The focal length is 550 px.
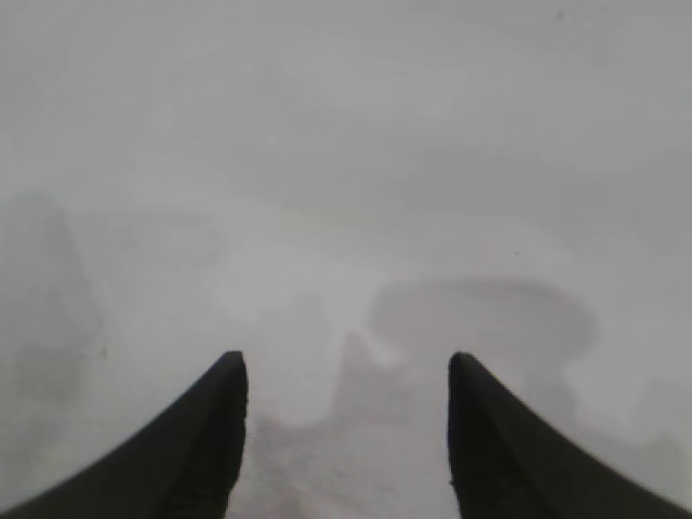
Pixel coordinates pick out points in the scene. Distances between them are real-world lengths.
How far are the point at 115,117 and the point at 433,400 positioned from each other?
0.782ft

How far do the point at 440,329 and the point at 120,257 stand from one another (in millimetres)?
175

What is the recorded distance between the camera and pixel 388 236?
26.7 centimetres

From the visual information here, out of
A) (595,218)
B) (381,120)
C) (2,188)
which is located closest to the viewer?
(595,218)

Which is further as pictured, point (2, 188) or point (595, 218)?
point (2, 188)

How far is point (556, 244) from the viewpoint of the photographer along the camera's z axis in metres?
0.247

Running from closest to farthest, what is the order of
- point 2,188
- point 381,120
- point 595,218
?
1. point 595,218
2. point 381,120
3. point 2,188

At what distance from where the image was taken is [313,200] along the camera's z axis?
0.281 metres

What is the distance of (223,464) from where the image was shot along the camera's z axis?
102 millimetres

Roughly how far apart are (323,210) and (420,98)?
74 millimetres

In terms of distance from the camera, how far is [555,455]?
8.1 cm

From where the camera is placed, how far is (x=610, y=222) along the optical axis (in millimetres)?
244

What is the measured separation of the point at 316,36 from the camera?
30.5cm

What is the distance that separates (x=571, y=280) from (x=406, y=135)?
104 millimetres

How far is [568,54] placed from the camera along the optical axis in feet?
0.877

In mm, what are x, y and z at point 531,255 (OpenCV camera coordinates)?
(81, 4, 249)

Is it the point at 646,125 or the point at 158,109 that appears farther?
the point at 158,109

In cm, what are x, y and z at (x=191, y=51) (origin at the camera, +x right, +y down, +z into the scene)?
(-9.1, -11.4, 32.3)

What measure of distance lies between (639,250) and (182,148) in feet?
0.767

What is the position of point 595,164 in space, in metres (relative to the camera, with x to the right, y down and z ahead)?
(0.110, -0.037, 0.251)

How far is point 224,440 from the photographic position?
10.2 centimetres

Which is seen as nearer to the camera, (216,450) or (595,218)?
(216,450)

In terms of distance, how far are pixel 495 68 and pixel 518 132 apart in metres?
0.036
